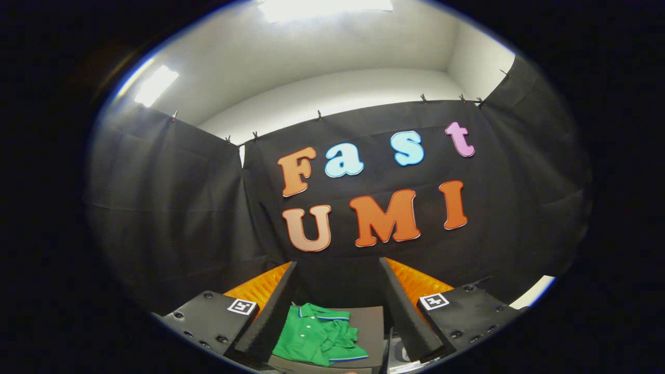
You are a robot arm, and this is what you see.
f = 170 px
depth of the spot at column 337, row 88 roughly 6.7 ft
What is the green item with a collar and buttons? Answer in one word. Shirt
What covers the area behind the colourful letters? Black cloth is hung up behind the letters.
The spot at column 320, row 168 and the spot at column 458, row 223: which of them is farther from the lens? the spot at column 320, row 168
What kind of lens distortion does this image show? Fisheye, with dark corners
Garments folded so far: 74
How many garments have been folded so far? 74 garments
